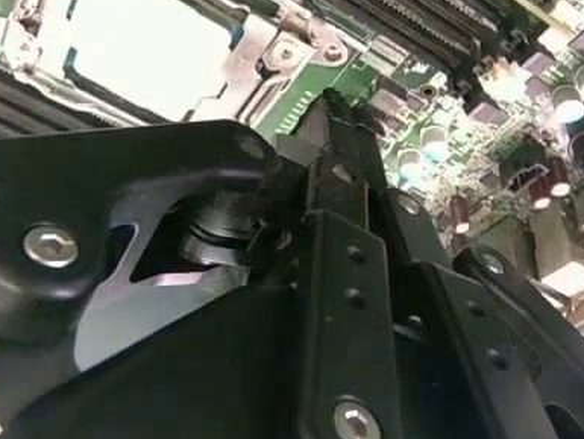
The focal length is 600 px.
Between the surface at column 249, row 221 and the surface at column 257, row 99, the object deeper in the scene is the surface at column 257, row 99.
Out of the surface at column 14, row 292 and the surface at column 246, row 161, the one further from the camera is the surface at column 246, row 161.
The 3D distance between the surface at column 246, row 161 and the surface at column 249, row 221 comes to 0.013 meters.
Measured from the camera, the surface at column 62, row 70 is 0.189 meters away.
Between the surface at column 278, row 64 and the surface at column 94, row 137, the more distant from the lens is the surface at column 278, row 64.
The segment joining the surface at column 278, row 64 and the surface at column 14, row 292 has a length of 0.128 meters.
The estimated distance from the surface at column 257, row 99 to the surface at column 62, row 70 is 0.063 meters.
